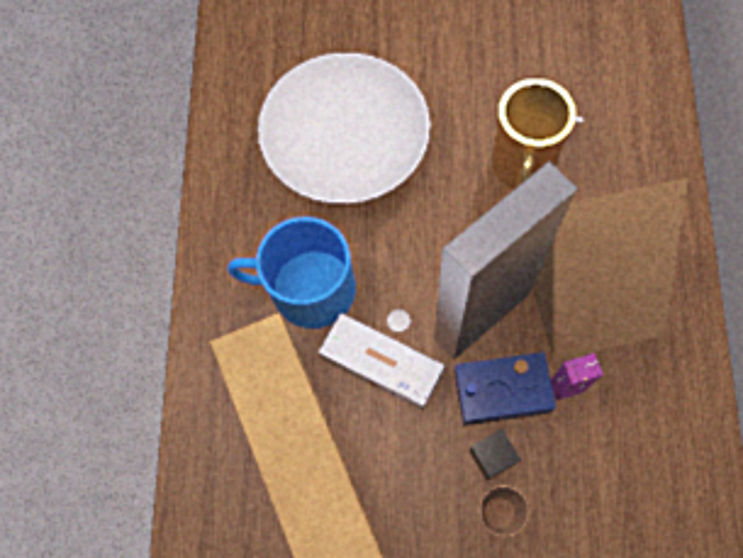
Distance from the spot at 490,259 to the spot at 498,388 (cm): 22.3
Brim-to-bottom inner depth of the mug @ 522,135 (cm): 9.3
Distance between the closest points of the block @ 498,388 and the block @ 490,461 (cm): 1.3
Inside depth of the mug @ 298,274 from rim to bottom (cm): 7.7
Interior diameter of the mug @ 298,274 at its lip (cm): 8.4
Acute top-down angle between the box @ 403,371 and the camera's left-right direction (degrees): 28
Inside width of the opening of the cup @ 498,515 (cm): 4.4
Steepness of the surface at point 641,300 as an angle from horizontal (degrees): 57
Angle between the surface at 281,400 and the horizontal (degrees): 0
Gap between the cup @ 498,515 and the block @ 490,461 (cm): 1.0
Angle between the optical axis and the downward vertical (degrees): 22
